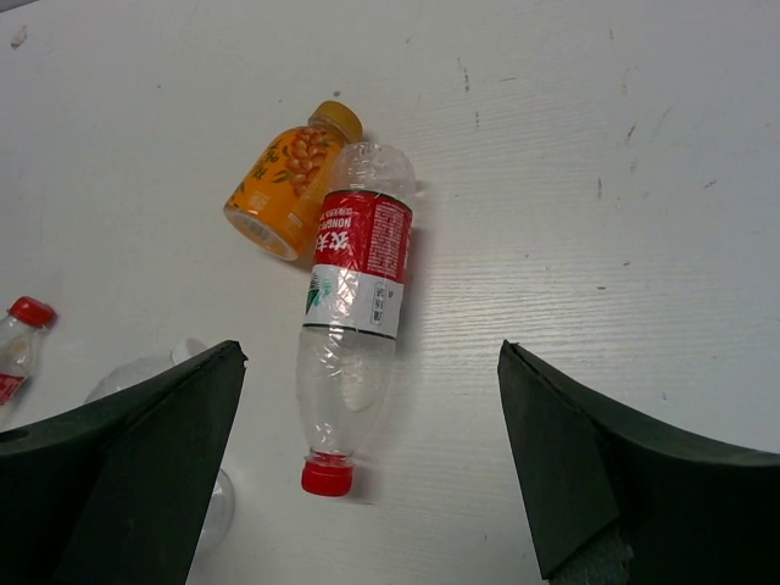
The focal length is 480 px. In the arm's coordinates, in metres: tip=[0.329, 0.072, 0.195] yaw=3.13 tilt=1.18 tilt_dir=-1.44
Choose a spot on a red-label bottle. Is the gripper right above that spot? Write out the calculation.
Red-label bottle: at (352, 310)
Going straight down, the gripper lands at: (473, 395)
Error right in the image ≈ -0.063 m
Error up in the image ≈ 0.048 m
Image right, in the arm's axes = (cos(yaw), sin(yaw)) = (cos(3.13), sin(3.13)) = (-1.000, 0.012)
Image up, in the arm's axes = (-sin(yaw), cos(yaw)) = (-0.012, -1.000)
Move = error right × image right + error up × image up = -0.063 × (-1.000, 0.012) + 0.048 × (-0.012, -1.000) = (0.062, -0.049) m
Target = tip + move = (0.329, 0.072) + (0.062, -0.049) = (0.391, 0.023) m
Distance to move = √(0.062² + (-0.049)²) = 0.079 m
Lined up (within 0.02 m)? 0.079 ≥ 0.02, so no
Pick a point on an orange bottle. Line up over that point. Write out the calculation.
Orange bottle: at (289, 182)
Going straight down, the gripper lands at: (473, 395)
Error right in the image ≈ -0.108 m
Error up in the image ≈ 0.140 m
Image right, in the arm's axes = (cos(yaw), sin(yaw)) = (cos(3.13), sin(3.13)) = (-1.000, 0.012)
Image up, in the arm's axes = (-sin(yaw), cos(yaw)) = (-0.012, -1.000)
Move = error right × image right + error up × image up = -0.108 × (-1.000, 0.012) + 0.140 × (-0.012, -1.000) = (0.106, -0.141) m
Target = tip + move = (0.329, 0.072) + (0.106, -0.141) = (0.435, -0.069) m
Distance to move = √(0.106² + (-0.141)²) = 0.176 m
Lined up to begin with (within 0.02 m)? 0.176 ≥ 0.02, so no
